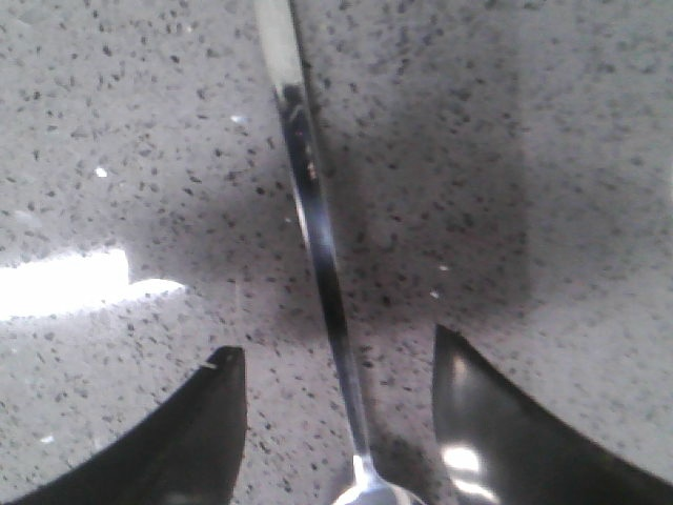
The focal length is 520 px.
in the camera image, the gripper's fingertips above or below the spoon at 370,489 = Above
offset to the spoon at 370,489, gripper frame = Right by 0.9 centimetres, then down by 6.2 centimetres, then forward by 3.0 centimetres
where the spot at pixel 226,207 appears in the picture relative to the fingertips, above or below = Above
